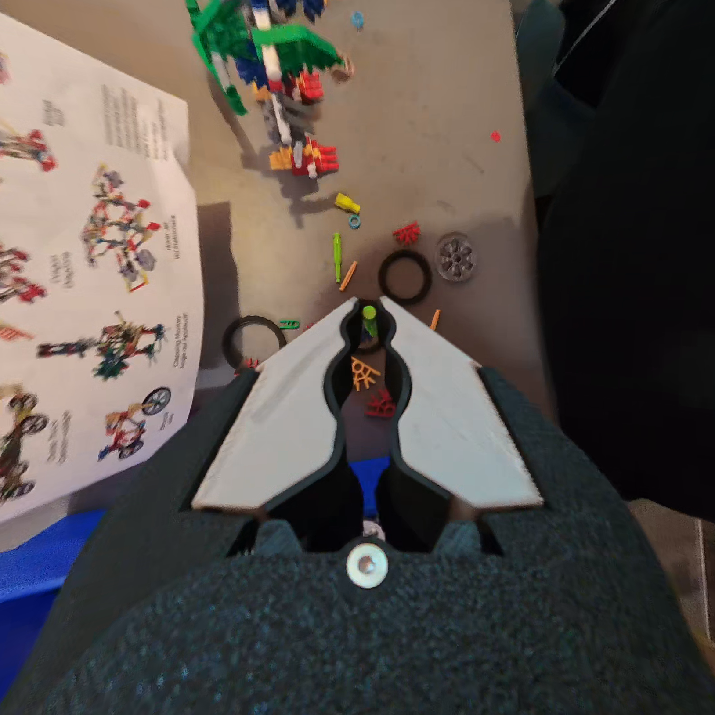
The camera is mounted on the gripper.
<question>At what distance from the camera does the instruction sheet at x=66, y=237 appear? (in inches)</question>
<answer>5.5 in</answer>
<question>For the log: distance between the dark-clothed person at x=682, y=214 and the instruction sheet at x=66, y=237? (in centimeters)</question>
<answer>29.8 cm</answer>
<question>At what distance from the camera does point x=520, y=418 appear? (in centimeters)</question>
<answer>8.0 cm</answer>
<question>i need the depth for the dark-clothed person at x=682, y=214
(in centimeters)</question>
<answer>18.4 cm</answer>
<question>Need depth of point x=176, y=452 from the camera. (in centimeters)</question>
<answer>7.6 cm</answer>
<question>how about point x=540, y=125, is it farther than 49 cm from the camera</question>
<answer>yes</answer>
